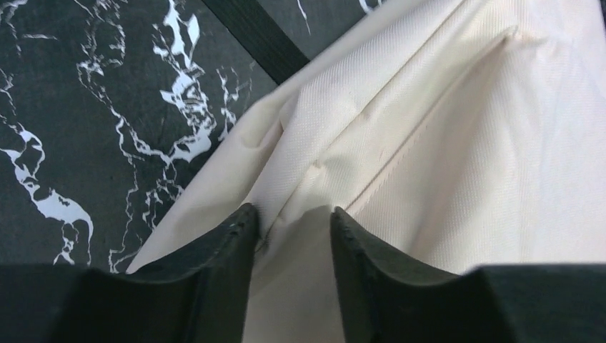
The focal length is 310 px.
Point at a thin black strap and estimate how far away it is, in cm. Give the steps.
Position in the image: (243, 16)
Edge pixels: (241, 43), (270, 17)
Size in pixels = sqrt((270 - 241)^2 + (43 - 17)^2) = 39 px
Actual size: about 2.5 cm
Depth = focal length * actual size / size in pixels = 310 * 2.5 / 39 = 19.9 cm
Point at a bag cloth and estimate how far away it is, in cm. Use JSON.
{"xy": [432, 130], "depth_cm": 16.4}
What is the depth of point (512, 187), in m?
0.139
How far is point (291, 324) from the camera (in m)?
0.157
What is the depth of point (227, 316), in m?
0.082
